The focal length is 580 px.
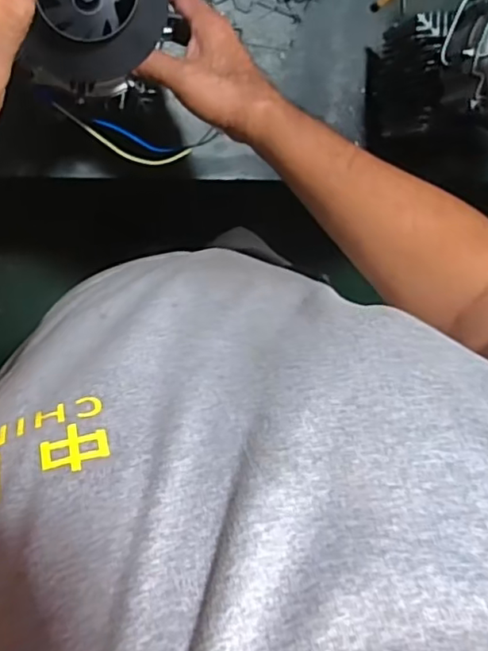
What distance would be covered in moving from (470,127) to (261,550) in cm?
49.0

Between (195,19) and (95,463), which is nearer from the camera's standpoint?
(95,463)

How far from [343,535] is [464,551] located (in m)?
0.032

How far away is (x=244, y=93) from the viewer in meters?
0.445

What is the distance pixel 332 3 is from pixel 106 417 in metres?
0.645

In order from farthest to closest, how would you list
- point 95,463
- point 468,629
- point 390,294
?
point 390,294, point 95,463, point 468,629

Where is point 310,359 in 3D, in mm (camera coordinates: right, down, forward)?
(25, 12, 253)

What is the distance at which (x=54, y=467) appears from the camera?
0.215 metres

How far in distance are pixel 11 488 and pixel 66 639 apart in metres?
0.060

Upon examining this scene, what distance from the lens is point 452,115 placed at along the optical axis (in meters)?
0.563

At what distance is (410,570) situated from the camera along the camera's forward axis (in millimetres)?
180

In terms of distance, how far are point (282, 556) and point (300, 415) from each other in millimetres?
52

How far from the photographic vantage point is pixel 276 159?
1.474 ft

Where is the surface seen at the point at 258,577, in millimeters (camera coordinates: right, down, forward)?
(2, 69, 179)

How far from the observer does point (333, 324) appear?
285 mm

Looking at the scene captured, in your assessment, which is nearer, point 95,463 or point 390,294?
point 95,463

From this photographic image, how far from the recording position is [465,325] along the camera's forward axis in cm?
40.2

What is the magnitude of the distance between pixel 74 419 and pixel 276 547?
0.097 m

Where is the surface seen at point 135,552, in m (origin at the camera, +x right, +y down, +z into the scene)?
(-0.035, 0.068, 0.186)

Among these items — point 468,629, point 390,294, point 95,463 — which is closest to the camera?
point 468,629

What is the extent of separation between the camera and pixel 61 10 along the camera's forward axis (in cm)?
35.6

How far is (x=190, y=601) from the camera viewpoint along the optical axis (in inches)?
7.01
